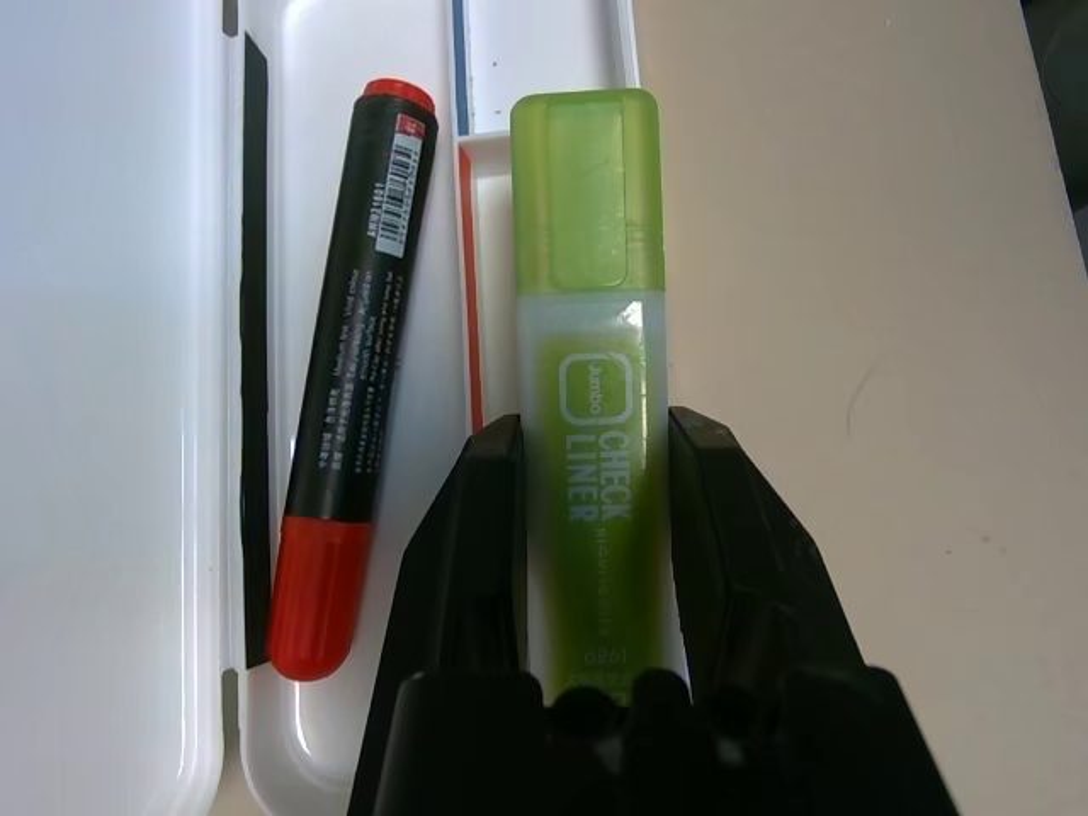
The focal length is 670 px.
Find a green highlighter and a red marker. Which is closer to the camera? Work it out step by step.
Green highlighter: pixel (583, 148), depth ≈ 11.2 cm
Red marker: pixel (327, 531), depth ≈ 13.2 cm
Depths: 11.2 < 13.2
Answer: green highlighter
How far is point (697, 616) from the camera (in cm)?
9.2
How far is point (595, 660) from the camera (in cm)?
10.6
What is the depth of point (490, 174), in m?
0.154
